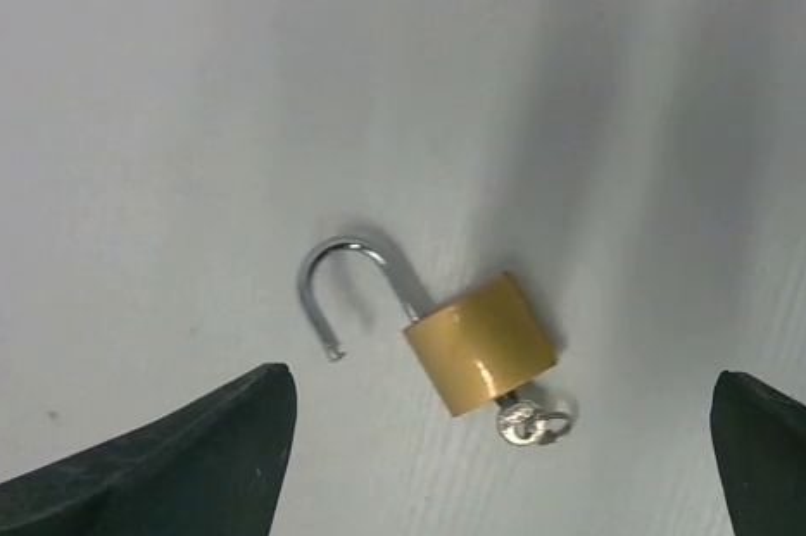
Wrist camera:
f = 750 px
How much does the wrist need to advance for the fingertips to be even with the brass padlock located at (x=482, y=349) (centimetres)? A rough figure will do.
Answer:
5
